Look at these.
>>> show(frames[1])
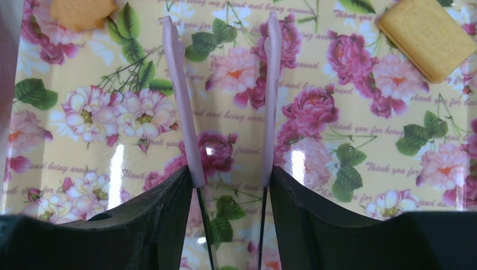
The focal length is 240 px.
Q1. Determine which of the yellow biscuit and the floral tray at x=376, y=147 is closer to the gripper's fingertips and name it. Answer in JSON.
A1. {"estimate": "floral tray"}

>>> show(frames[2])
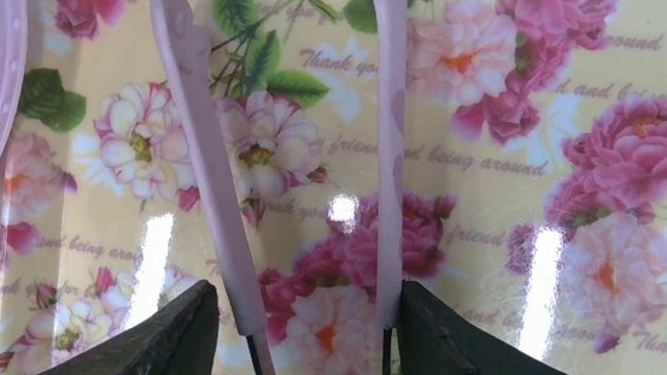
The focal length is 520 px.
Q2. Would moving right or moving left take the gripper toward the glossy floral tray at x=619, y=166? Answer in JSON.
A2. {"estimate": "right"}

